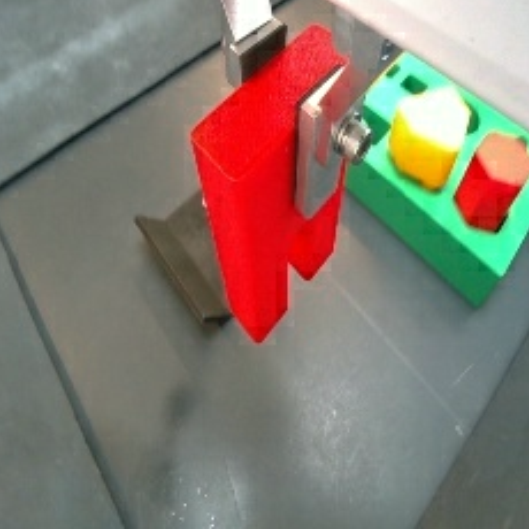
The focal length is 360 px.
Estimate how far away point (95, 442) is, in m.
0.311
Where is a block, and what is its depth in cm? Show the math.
Position in the image: (428, 134)
Edges: (395, 119), (460, 146)
Size in pixels = √((460 - 395)² + (146 - 119)²) = 70 px
True size ≈ 6.2 cm
Distance = focal length · true size / size in pixels = 360 · 6.2 / 70 = 31.9 cm
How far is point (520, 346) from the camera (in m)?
0.342
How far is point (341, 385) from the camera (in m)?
0.331
